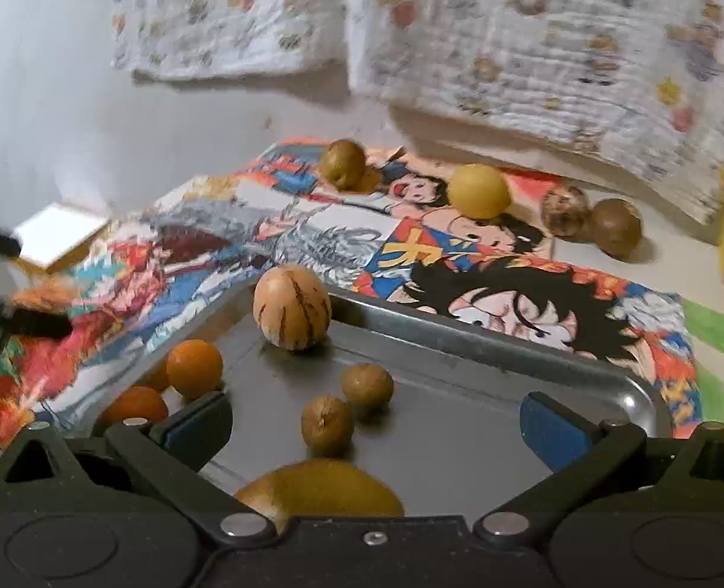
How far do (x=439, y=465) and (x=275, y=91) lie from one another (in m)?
0.543

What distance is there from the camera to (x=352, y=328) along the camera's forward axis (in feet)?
0.989

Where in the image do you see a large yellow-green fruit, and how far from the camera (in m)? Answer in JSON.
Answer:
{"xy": [320, 486], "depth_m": 0.148}

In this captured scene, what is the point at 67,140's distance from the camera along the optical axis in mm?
908

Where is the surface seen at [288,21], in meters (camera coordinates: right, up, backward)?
(-0.092, 0.332, -0.469)

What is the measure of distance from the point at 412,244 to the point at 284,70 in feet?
1.004

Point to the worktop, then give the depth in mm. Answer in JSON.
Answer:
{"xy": [664, 259], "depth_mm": 374}

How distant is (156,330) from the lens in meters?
0.300

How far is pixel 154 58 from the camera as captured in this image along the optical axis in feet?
2.034

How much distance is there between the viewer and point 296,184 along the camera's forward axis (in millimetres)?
494

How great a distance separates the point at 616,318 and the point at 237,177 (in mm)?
412

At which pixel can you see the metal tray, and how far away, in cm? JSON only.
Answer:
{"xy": [491, 349], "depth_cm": 27.1}

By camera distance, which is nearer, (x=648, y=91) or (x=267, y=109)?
(x=648, y=91)

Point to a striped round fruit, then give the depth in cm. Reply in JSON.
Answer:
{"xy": [292, 308], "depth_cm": 26.3}

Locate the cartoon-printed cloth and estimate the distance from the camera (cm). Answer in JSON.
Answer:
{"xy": [497, 289], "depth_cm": 33.4}

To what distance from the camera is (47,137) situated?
950 millimetres

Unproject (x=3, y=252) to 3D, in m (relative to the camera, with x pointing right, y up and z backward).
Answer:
(-0.255, 0.028, -0.242)

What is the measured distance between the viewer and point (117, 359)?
27.7 centimetres

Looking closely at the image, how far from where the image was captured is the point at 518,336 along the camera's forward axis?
0.291m

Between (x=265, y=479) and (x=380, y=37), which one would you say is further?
(x=380, y=37)

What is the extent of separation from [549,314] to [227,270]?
25.1 cm

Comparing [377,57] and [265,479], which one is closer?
[265,479]
